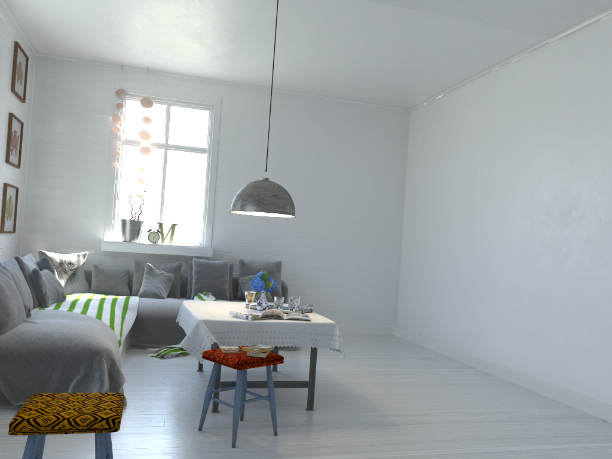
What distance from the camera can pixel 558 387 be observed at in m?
5.12

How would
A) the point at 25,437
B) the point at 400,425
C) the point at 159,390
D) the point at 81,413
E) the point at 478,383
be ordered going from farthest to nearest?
the point at 478,383 > the point at 159,390 > the point at 400,425 > the point at 25,437 > the point at 81,413

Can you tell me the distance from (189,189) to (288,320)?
402 cm

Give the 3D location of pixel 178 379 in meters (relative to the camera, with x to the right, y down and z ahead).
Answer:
(-1.19, 1.32, 4.98)

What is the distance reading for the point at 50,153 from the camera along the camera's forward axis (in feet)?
23.6

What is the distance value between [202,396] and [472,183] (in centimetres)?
431

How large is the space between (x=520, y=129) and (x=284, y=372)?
3738 mm

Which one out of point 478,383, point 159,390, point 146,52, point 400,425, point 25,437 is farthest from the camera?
point 146,52

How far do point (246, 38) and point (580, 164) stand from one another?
3.83m

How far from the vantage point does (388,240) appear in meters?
8.58

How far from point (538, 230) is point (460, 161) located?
72.3 inches

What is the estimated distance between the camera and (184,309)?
15.6ft

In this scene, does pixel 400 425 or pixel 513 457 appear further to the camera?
pixel 400 425

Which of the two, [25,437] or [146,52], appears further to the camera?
[146,52]

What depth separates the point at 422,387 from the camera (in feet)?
17.3

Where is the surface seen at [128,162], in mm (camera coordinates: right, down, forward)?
(-2521, -1093, 7538)

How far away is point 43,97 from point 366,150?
472cm

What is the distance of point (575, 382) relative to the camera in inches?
195

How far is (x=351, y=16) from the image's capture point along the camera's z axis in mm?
5360

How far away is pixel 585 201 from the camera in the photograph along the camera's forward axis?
4.99 metres

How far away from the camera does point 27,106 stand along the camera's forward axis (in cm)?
694

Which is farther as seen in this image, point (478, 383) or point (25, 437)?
point (478, 383)

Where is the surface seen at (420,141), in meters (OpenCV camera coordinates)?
(1.78, -1.51, 8.22)
